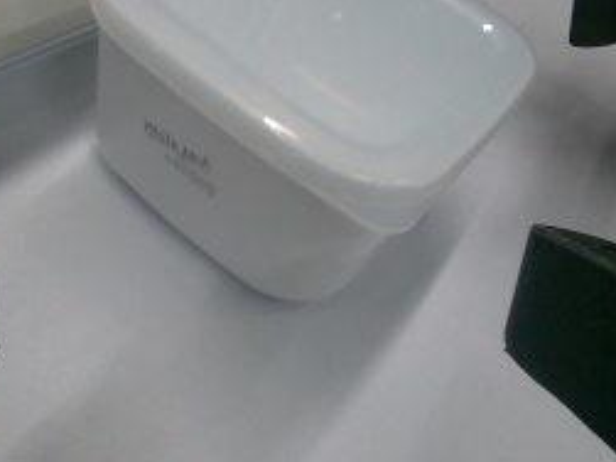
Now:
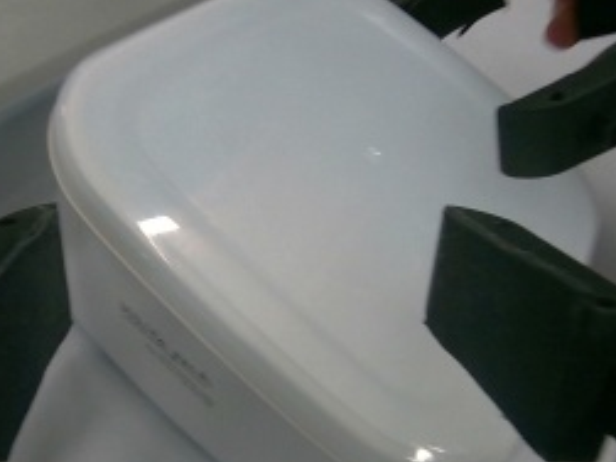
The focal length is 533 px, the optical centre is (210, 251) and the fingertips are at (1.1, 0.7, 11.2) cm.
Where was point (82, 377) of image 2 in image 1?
[107, 207]
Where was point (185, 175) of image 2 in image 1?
[193, 13]
